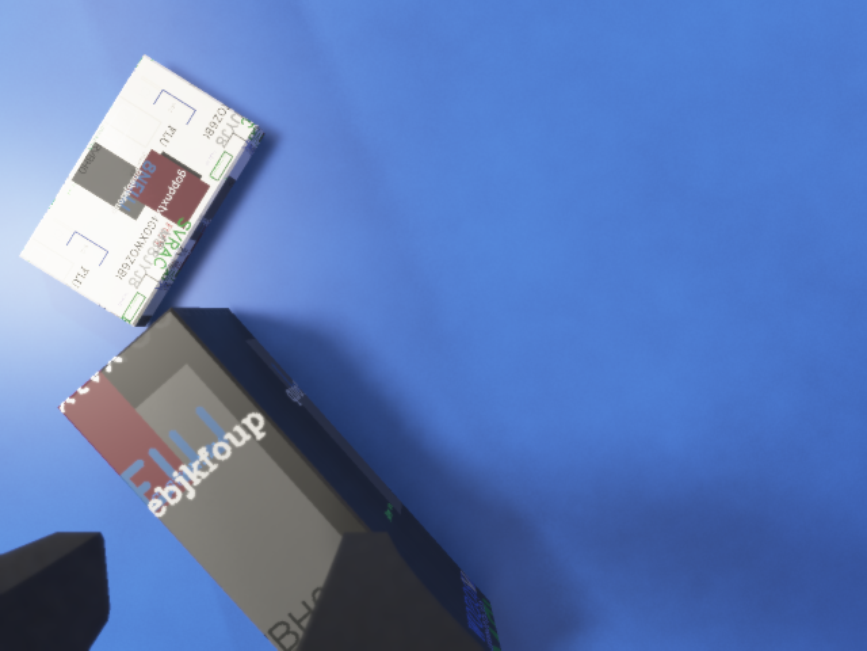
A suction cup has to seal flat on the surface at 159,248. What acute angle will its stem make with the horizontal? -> 90 degrees
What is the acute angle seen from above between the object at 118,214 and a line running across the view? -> 58 degrees
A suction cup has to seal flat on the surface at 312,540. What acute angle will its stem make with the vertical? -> 0 degrees
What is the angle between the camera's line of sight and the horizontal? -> 88 degrees
